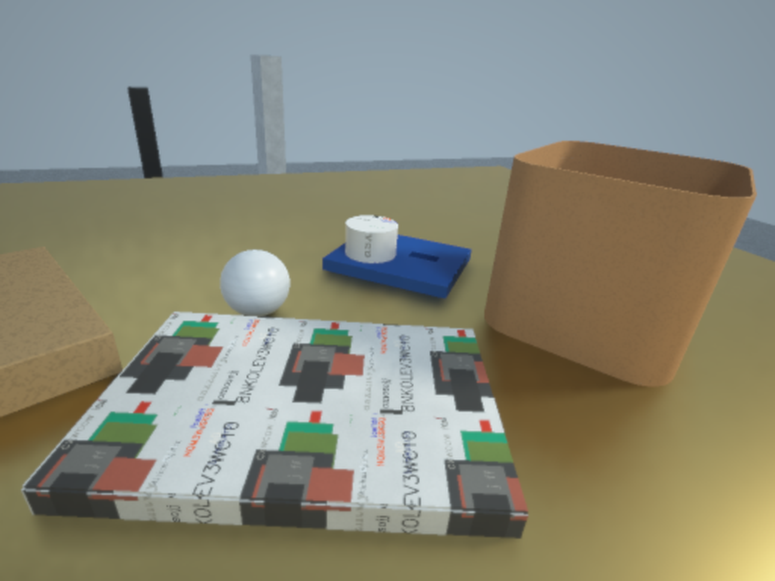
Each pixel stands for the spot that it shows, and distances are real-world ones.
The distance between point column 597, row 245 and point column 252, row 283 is 20 cm.
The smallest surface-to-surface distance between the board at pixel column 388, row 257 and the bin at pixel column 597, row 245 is 3 cm.
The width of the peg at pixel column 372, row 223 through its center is 4 cm.
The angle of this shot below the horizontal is 27 degrees.
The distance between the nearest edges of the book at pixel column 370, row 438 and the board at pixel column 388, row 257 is 6 cm.
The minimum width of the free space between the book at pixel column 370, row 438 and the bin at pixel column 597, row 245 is 3 cm.
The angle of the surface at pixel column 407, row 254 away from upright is 87 degrees.
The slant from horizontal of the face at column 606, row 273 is 90 degrees.
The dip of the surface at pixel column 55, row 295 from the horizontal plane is 0 degrees.
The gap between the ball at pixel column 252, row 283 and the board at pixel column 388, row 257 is 6 cm.
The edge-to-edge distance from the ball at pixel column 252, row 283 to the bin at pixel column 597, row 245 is 13 cm.
